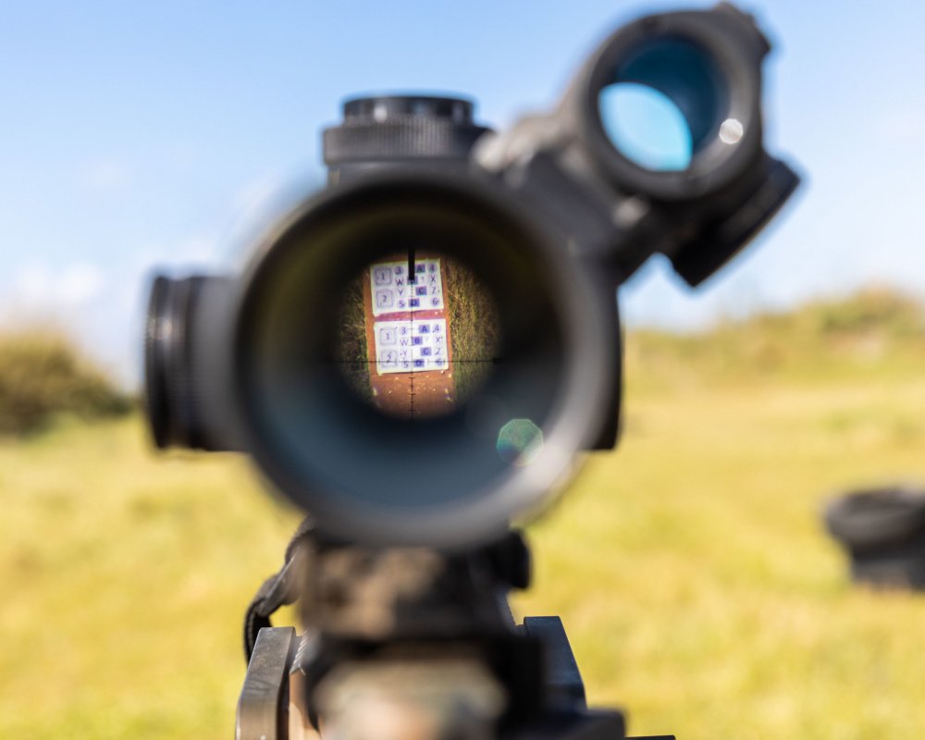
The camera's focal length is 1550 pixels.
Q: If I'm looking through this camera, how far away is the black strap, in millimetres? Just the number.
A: 226
